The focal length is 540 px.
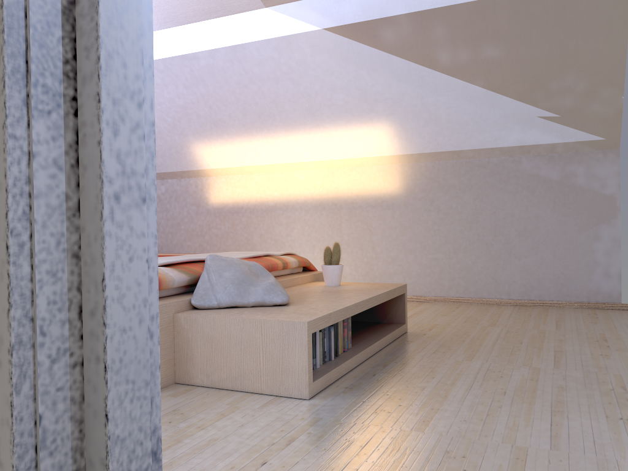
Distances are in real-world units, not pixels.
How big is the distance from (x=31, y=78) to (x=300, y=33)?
13.1 ft

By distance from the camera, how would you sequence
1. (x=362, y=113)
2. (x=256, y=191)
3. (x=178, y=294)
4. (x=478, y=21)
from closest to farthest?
(x=178, y=294)
(x=478, y=21)
(x=362, y=113)
(x=256, y=191)

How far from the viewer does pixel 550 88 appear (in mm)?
4001

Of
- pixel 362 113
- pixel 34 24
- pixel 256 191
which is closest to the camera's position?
pixel 34 24

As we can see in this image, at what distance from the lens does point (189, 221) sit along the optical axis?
5.87m

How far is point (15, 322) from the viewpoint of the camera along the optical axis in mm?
545

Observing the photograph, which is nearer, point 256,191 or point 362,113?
point 362,113

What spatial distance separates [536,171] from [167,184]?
12.3 feet

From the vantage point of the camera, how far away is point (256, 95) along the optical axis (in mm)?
4830

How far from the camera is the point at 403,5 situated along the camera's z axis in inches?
153

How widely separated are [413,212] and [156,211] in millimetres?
4298

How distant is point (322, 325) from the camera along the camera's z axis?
2.24 m

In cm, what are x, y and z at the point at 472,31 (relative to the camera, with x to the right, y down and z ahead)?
(113, -145, 387)

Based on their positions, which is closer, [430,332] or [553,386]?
[553,386]

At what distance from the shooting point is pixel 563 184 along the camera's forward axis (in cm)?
435

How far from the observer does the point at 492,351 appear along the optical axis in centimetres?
287

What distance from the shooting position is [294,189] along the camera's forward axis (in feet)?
17.5

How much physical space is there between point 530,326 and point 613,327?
0.51 meters

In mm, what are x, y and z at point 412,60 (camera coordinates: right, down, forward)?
(753, -1340, 4163)

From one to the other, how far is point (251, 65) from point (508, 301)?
9.60ft

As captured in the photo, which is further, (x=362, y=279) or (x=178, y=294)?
(x=362, y=279)

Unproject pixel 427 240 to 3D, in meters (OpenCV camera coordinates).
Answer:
(1.00, 0.05, 4.81)

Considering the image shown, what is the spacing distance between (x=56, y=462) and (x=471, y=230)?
4387 mm
